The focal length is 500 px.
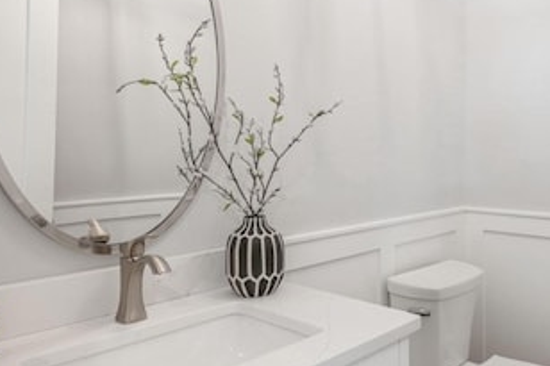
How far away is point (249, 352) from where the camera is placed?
1306 mm

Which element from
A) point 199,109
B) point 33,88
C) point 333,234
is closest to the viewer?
point 33,88

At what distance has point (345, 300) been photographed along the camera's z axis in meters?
1.33

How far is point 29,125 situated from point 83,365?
509 millimetres

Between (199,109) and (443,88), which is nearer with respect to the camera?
(199,109)

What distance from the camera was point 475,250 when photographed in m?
2.24

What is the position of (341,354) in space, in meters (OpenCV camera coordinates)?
(0.14, 0.34, 1.01)

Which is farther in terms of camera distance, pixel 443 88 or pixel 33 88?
pixel 443 88

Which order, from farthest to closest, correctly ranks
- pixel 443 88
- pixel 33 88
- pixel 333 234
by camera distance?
pixel 443 88
pixel 333 234
pixel 33 88

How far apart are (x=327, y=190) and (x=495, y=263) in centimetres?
98

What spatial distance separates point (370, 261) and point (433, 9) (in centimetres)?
114

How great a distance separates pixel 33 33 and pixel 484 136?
178 cm

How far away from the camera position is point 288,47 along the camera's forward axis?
1.62 metres

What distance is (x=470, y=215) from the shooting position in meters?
2.26

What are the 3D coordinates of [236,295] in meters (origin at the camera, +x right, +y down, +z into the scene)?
(-0.09, 0.30, 1.42)

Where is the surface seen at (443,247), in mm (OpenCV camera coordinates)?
(756, 290, 2168)

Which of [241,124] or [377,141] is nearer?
[241,124]

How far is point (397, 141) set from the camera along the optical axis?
196 cm

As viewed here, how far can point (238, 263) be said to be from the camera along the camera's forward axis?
1.37 meters

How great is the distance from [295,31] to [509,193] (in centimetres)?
122

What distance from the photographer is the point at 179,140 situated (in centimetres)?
141

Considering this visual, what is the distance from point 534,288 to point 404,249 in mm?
619

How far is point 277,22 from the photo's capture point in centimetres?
159
